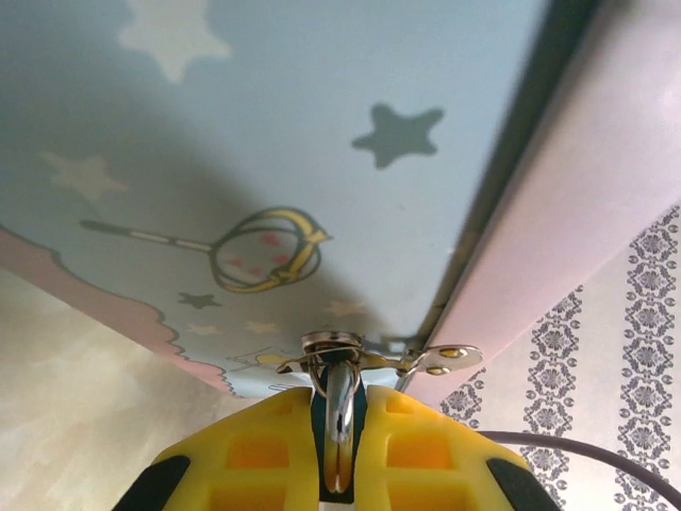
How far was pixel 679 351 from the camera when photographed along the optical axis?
629mm

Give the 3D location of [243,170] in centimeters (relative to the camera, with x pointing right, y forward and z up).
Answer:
(-0.8, 3.9, 0.8)

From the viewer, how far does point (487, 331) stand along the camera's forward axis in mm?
71

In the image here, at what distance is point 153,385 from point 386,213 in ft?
0.428

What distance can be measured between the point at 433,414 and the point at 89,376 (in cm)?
9.1

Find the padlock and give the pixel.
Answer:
(337, 425)

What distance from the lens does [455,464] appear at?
0.065 metres

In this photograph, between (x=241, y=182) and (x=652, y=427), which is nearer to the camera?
(x=241, y=182)

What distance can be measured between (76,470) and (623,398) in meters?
0.740

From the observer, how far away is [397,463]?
68mm

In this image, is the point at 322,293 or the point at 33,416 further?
the point at 33,416

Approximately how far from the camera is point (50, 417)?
0.100 meters

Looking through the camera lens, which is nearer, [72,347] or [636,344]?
[72,347]

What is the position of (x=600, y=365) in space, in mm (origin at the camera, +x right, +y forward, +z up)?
(413, 640, -165)

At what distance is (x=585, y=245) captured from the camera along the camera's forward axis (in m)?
0.048

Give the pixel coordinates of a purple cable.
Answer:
(594, 450)

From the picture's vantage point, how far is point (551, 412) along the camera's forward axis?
636 mm

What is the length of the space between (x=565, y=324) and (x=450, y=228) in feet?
2.350

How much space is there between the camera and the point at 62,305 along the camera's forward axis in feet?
0.322
